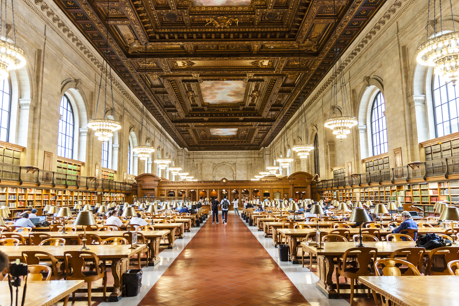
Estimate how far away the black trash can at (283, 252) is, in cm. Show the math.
Edges: (283, 244), (283, 261)
Physical size ≈ 38.8 cm
Size in the image = 261 − 244 = 17 px
Focal length ≈ 330 px
Depth = focal length × physical size ÷ size in the image = 330 × 38.8 ÷ 17 = 753.2 cm
